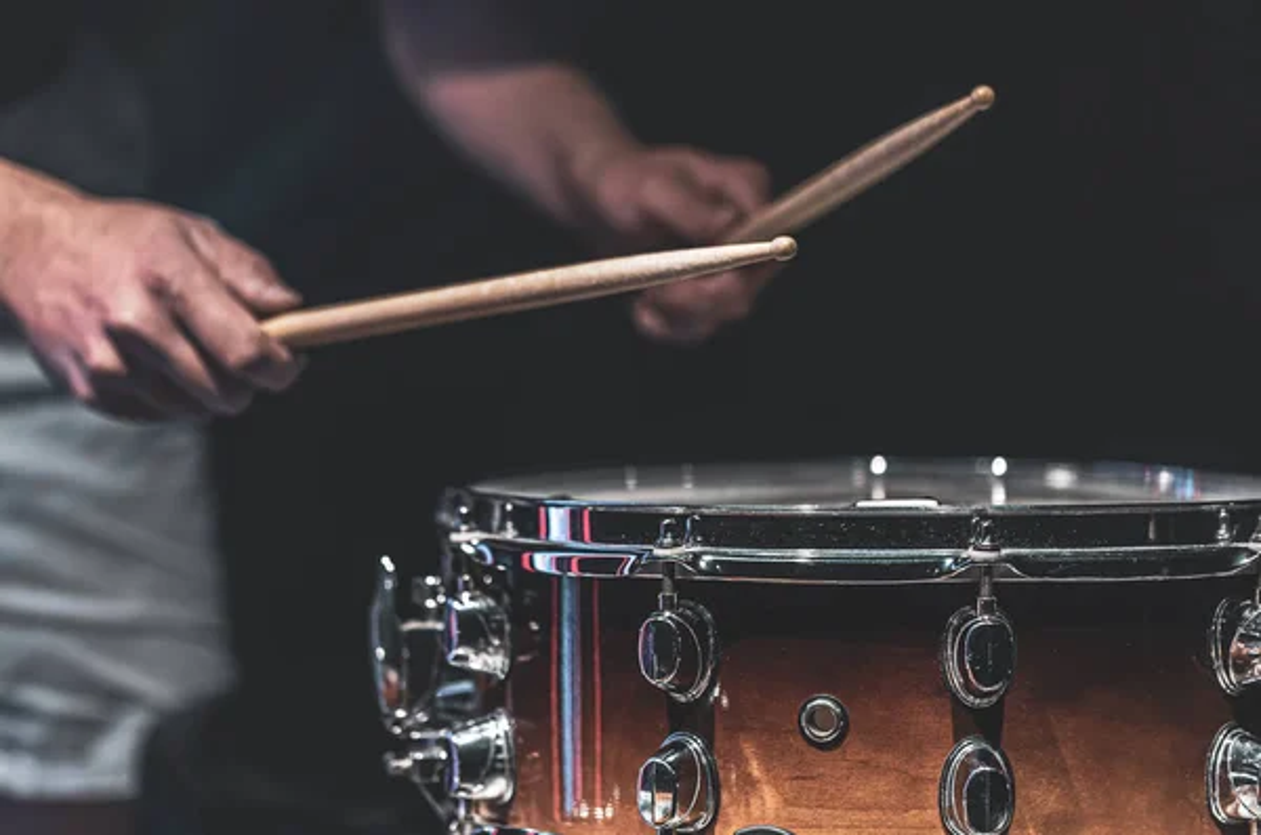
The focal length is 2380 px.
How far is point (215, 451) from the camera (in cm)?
158.1
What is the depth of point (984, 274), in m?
1.490
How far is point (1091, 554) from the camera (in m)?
0.985
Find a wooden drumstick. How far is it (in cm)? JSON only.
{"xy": [515, 293], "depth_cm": 111.4}
